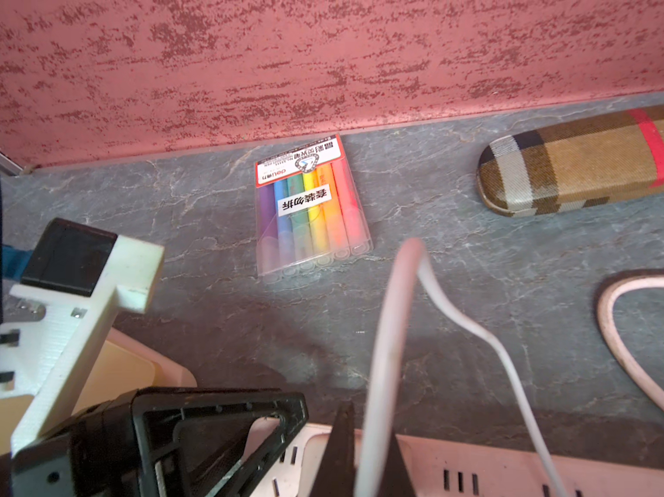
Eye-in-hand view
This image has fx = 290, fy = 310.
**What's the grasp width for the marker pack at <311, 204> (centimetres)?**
Approximately 9.4 cm.

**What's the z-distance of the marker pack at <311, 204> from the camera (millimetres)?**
Approximately 265 mm.

